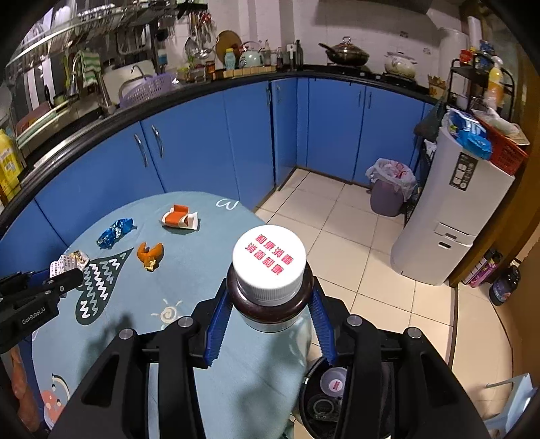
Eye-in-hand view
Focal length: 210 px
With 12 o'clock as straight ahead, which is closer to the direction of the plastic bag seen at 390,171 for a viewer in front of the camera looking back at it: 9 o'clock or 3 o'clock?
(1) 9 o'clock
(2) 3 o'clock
(1) 9 o'clock
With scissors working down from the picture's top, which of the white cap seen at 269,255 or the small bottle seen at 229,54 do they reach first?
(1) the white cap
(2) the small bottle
(2) the small bottle
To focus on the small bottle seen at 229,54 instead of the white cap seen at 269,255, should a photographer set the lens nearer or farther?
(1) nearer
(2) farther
(2) farther
